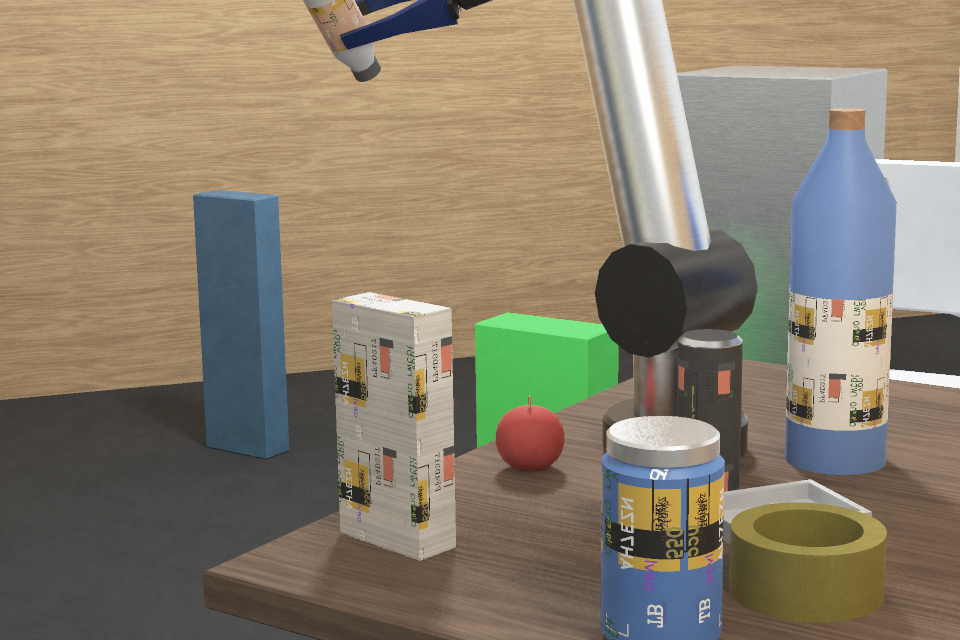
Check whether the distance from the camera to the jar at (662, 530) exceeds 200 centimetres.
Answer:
no
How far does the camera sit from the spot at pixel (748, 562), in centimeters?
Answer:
108
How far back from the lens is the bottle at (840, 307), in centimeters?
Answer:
133
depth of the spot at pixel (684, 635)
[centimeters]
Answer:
100
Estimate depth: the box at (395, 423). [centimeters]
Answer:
117
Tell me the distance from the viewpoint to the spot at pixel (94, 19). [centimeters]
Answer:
444
